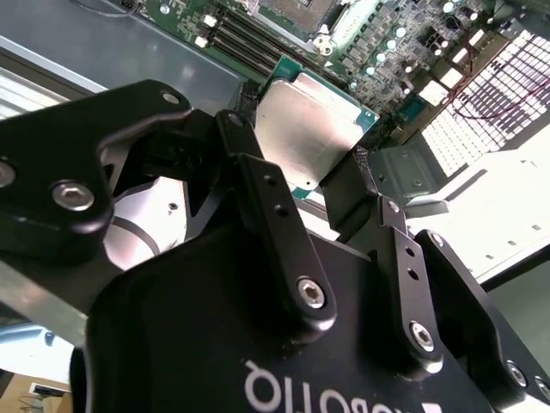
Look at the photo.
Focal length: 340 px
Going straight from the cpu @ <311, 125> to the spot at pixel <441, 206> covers 17 centimetres.
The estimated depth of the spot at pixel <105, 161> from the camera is 8 centimetres.
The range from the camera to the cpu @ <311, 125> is 15 centimetres.
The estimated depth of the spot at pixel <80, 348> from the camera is 6 centimetres.
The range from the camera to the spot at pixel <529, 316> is 146 centimetres.
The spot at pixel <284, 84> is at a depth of 14 centimetres.
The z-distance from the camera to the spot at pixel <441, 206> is 27 centimetres.
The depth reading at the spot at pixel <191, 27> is 31 centimetres.
